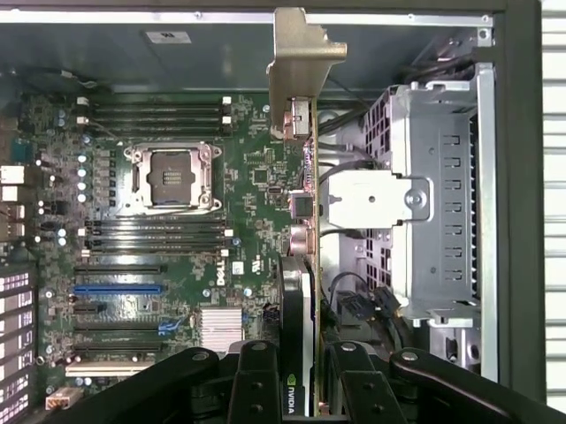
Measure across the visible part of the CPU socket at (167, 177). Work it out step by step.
Physical size ≈ 8.4 cm
Opposite edges: (132, 177), (211, 177)
Size in pixels = 211 - 132 = 79 px
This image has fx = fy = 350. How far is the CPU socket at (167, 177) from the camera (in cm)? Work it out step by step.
Depth = focal length * physical size / size in pixels = 350 * 8.4 / 79 = 37.2 cm
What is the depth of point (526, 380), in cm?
22.3
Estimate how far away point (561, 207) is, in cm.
35.3
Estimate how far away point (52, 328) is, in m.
0.364
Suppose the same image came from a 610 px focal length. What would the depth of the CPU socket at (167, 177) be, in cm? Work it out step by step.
Depth = focal length * physical size / size in pixels = 610 * 8.4 / 79 = 64.9 cm
